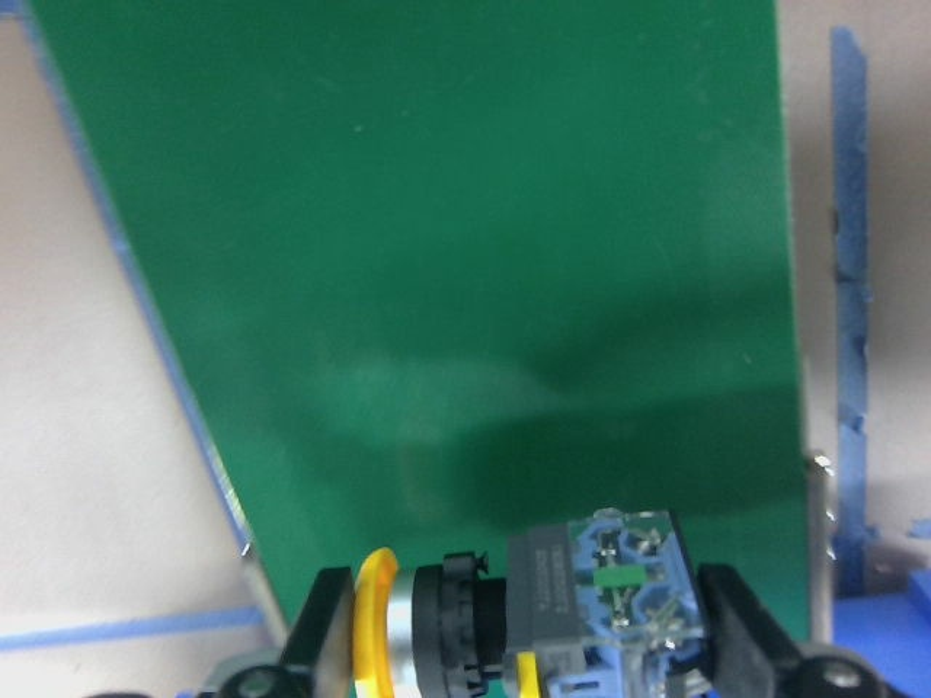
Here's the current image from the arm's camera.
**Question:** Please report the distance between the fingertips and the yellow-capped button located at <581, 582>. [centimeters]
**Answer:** 2.3 cm.

